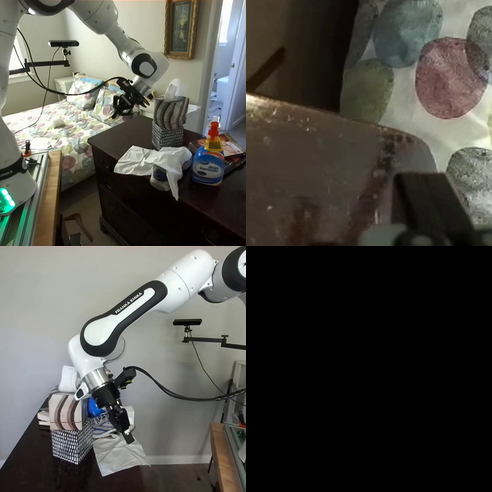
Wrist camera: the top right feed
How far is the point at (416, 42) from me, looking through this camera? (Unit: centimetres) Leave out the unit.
111.8
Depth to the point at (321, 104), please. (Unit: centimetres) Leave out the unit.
134.0
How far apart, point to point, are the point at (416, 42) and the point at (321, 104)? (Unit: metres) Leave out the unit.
0.307
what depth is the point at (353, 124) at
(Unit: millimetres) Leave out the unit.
385
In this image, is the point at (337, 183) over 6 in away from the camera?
yes
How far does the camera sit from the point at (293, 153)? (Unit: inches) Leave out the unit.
13.9
